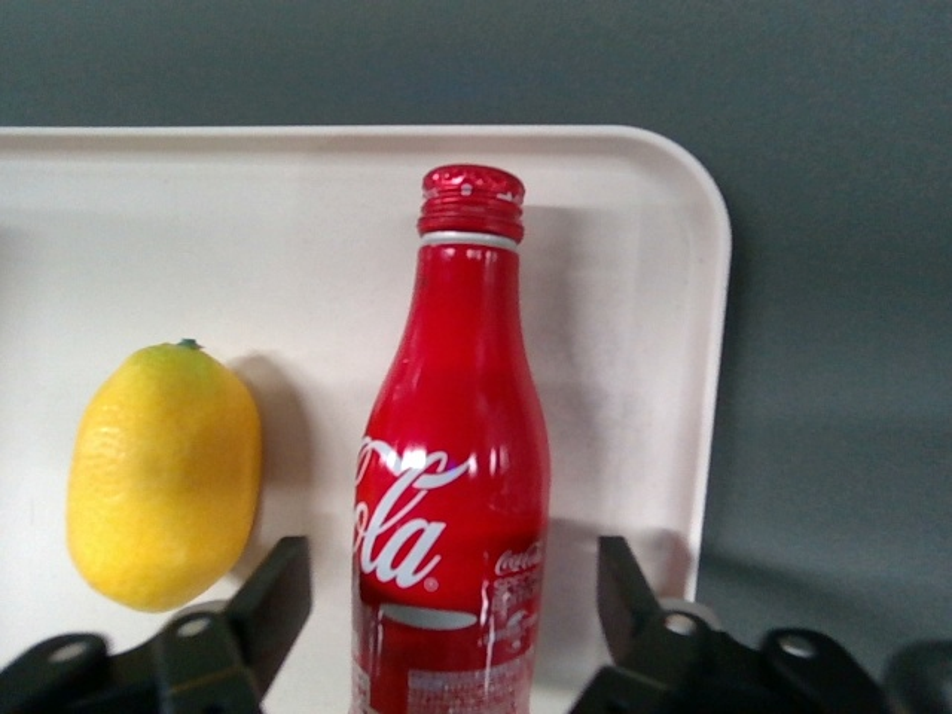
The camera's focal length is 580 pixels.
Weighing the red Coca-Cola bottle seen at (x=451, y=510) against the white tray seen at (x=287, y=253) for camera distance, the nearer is the red Coca-Cola bottle.
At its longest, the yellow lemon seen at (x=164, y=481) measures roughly 8.1 cm.
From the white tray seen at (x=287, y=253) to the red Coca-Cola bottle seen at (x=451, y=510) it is 12.4 cm.
